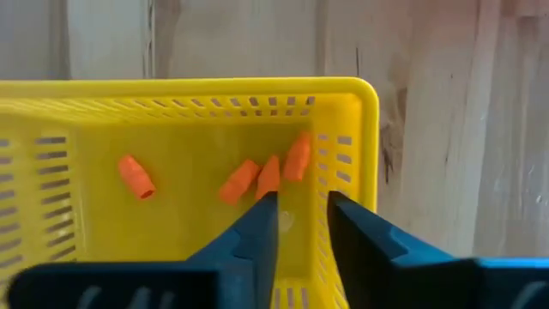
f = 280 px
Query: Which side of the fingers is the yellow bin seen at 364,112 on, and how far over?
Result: 0.017m to the right, approximately.
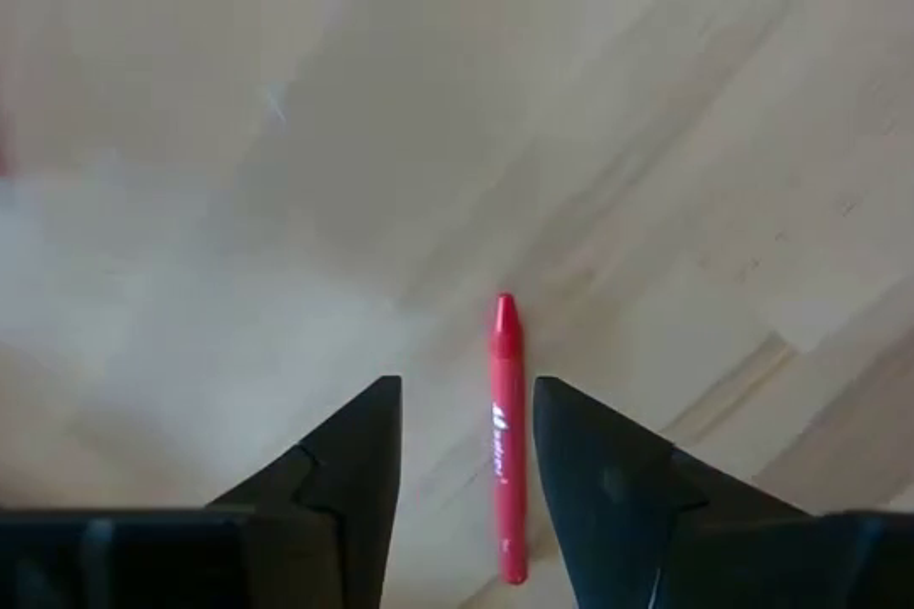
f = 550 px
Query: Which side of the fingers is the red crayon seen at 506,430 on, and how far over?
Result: 0.011m to the right, approximately.
